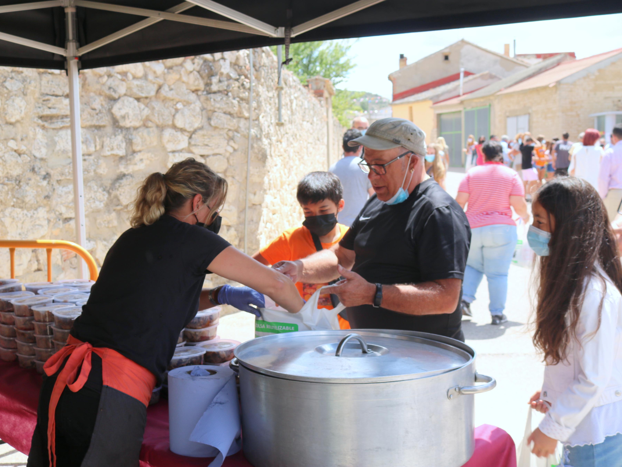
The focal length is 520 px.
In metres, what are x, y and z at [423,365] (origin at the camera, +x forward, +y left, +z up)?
(1.19, -0.26, -0.30)

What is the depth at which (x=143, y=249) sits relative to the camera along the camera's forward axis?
1.51 meters

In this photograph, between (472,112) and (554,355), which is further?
(472,112)

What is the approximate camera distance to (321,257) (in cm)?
232

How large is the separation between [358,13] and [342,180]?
2693 mm

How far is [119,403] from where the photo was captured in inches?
55.4

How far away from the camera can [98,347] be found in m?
1.47

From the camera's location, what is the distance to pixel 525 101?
25.7m

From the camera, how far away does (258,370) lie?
3.63ft

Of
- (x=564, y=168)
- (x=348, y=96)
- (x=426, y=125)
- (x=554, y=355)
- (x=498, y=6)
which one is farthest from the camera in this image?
(x=426, y=125)

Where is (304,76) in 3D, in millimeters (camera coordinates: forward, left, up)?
(18812, 228, 5641)

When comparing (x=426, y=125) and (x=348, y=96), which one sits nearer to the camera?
(x=348, y=96)

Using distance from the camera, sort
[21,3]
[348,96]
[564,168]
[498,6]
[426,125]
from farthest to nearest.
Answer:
[426,125]
[348,96]
[564,168]
[21,3]
[498,6]

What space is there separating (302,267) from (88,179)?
3276 mm

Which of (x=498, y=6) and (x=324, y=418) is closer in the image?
(x=324, y=418)

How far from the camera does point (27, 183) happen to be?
421 cm

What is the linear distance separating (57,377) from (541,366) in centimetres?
370

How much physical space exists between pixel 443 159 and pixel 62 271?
4960 mm

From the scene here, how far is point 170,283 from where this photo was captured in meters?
1.47

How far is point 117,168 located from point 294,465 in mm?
4267

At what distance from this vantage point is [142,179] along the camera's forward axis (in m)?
4.99

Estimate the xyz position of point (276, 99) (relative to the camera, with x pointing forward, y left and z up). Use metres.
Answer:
(6.54, 0.44, 1.69)

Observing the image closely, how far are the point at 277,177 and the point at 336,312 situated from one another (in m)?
4.99
